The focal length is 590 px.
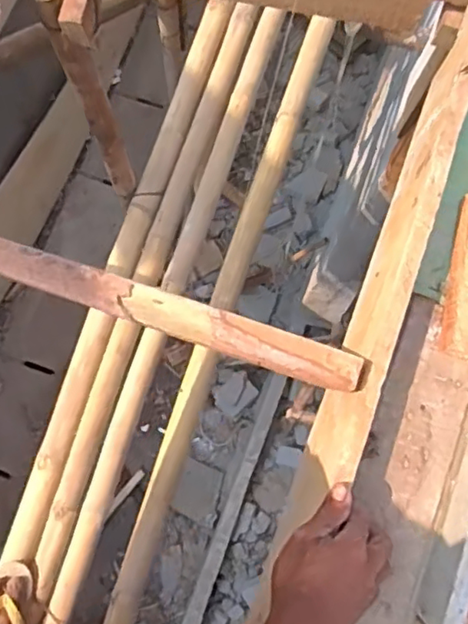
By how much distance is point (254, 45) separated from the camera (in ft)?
4.408

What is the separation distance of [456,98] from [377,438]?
14.20 inches

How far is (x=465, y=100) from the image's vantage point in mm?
593

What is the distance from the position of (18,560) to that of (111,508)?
0.613ft

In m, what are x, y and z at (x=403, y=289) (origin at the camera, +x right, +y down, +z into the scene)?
(0.162, -0.024, 0.568)

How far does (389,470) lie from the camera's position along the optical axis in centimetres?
59.3

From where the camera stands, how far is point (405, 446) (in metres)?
0.597

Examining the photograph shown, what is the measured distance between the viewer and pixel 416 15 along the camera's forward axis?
0.751 m

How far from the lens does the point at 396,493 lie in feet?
1.921

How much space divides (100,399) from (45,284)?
2.262 feet

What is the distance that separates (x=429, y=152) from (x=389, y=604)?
455 millimetres

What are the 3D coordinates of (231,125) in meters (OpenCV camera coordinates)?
(-0.006, -0.429, 1.322)

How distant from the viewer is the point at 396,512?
0.589 metres

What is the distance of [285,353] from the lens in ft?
1.785

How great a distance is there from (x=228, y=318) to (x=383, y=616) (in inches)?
12.89

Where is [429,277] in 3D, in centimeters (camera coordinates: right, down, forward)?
(20.9, -3.9, 63.3)

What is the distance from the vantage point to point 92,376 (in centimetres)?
120.5

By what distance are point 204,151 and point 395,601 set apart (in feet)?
3.279
